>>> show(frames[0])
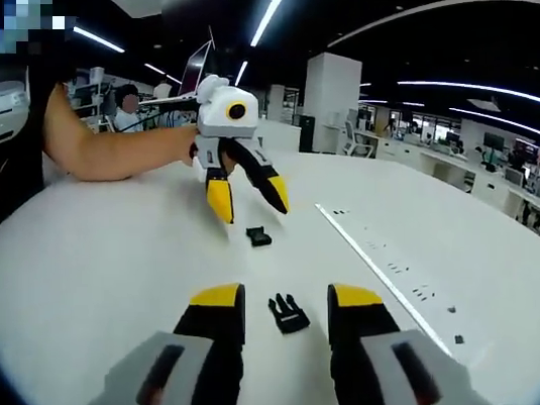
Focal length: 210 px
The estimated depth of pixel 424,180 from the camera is 542 millimeters.
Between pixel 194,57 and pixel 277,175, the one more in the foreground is pixel 277,175.
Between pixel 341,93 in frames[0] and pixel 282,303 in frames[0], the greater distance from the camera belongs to pixel 341,93 in frames[0].
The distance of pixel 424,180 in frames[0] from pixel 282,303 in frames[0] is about 640 millimeters.
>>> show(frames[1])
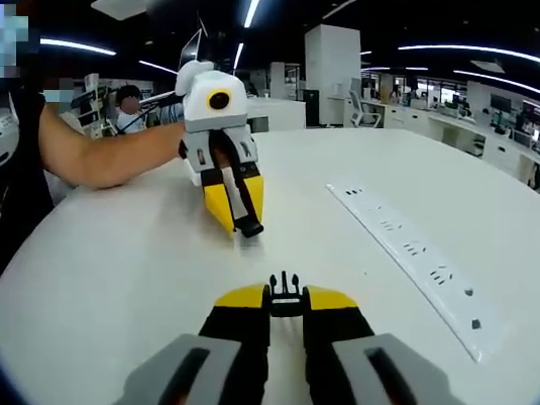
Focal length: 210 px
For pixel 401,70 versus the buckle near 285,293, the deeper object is pixel 401,70.
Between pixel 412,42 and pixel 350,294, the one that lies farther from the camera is pixel 412,42.
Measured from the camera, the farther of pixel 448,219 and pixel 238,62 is pixel 238,62.
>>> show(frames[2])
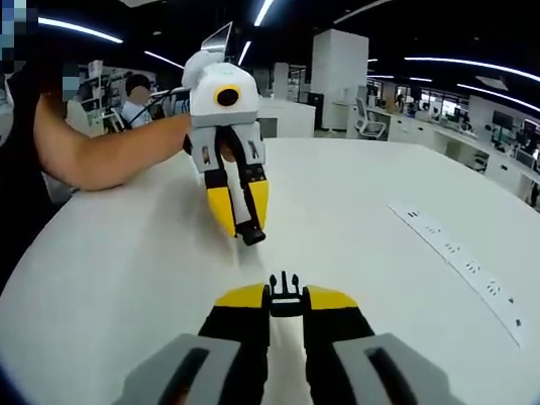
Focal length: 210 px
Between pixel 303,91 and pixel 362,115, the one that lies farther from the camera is pixel 303,91.
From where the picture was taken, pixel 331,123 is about 4231 millimeters away.
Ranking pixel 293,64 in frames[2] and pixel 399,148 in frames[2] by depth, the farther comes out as pixel 293,64 in frames[2].
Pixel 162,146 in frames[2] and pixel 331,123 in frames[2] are 4504 millimeters apart.
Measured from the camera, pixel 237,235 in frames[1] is 216 millimeters away.
